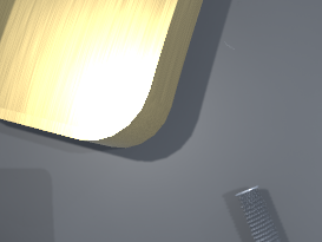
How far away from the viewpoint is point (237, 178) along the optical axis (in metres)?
0.150

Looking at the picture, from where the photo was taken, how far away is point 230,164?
0.151 metres

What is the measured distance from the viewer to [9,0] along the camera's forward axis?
0.644 ft

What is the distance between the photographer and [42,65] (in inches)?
7.15

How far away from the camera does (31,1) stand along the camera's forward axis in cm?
19.1

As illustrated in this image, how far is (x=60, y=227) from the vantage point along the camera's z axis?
0.169 meters

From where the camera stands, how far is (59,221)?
0.558 ft

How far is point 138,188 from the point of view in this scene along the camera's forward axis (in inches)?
6.34

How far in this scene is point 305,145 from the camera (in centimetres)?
14.4
